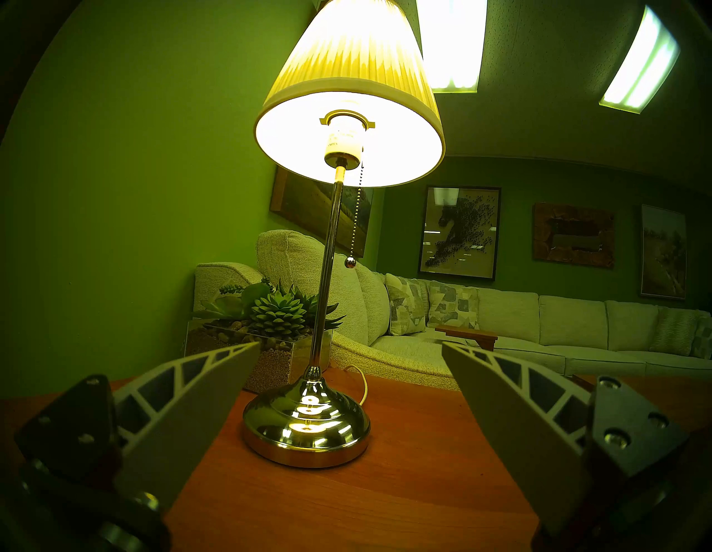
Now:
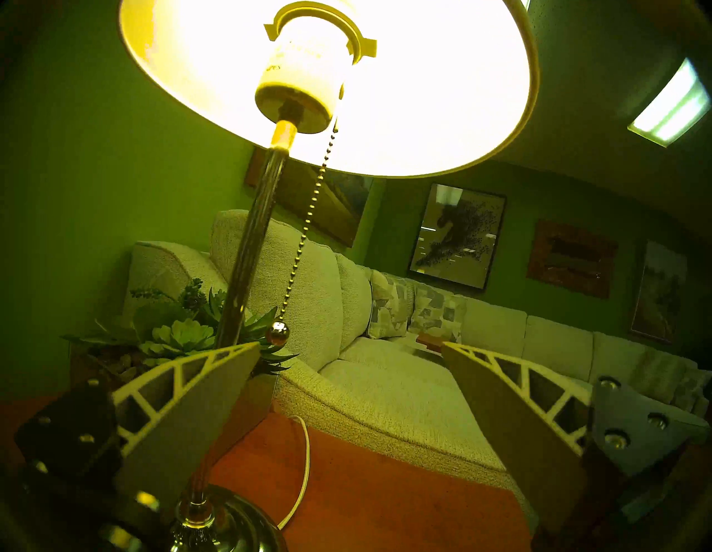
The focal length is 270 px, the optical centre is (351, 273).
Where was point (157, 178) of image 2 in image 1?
[207, 214]
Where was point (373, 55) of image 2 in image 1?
[373, 127]
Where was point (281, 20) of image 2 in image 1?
[329, 117]
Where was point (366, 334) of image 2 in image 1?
[389, 332]
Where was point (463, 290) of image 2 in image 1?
[473, 282]
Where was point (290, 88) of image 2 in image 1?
[341, 152]
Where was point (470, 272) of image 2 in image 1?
[478, 264]
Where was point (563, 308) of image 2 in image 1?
[572, 284]
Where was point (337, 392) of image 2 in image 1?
[375, 350]
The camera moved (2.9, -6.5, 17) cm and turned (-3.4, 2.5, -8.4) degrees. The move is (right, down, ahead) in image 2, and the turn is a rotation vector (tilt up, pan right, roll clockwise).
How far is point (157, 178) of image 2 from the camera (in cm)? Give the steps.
In image 1: (207, 214)
Lens distortion: too large to triangulate
Depth ≈ 60.1 cm
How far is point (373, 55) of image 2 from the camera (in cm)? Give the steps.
In image 1: (373, 127)
Lens distortion: too large to triangulate
Depth ≈ 14.1 cm
